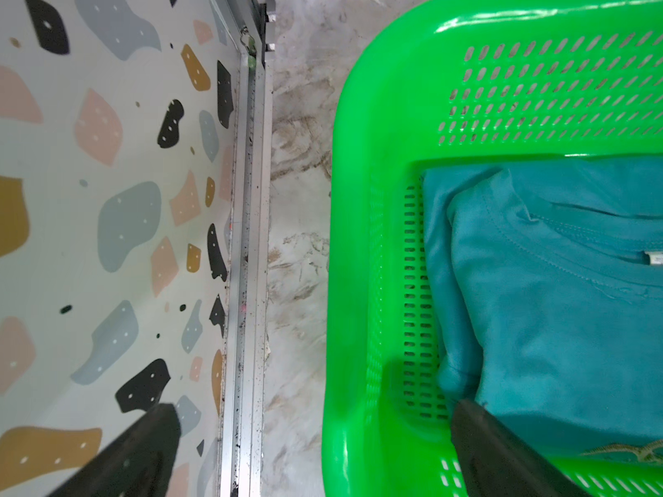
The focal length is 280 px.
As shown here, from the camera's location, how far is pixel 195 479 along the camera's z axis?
20.6 cm

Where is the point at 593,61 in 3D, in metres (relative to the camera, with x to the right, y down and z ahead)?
(0.132, -0.089, 0.150)

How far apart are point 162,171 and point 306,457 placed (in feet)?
0.733

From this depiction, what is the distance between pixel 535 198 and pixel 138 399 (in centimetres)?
29.4

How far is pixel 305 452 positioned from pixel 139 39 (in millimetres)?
291

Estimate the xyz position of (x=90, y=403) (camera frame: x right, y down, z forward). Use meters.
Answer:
(-0.131, 0.078, 0.142)

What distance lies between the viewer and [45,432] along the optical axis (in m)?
0.121

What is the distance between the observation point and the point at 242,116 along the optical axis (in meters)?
0.269

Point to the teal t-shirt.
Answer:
(592, 344)

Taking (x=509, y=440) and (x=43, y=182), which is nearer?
(x=509, y=440)

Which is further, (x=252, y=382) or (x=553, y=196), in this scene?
(x=252, y=382)

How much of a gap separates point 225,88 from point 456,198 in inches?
9.39

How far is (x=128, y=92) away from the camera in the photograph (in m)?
0.168

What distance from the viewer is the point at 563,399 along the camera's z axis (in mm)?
165

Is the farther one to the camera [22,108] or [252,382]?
[252,382]

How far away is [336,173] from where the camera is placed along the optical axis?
13.0 cm

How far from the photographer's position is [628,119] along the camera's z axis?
180 mm

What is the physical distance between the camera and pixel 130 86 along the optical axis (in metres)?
0.170
